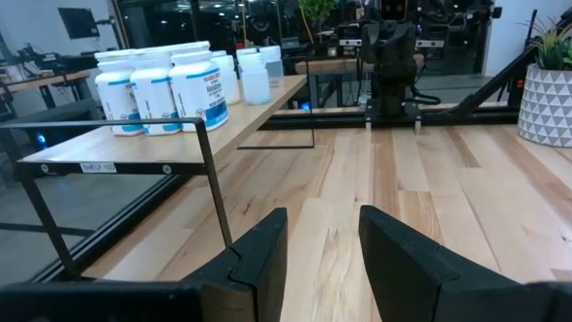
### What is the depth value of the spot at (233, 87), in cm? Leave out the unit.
42.0

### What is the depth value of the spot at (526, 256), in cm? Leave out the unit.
30.4

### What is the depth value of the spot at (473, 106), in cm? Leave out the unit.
66.3

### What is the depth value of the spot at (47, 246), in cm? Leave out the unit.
192.4

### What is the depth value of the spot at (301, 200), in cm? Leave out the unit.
45.9

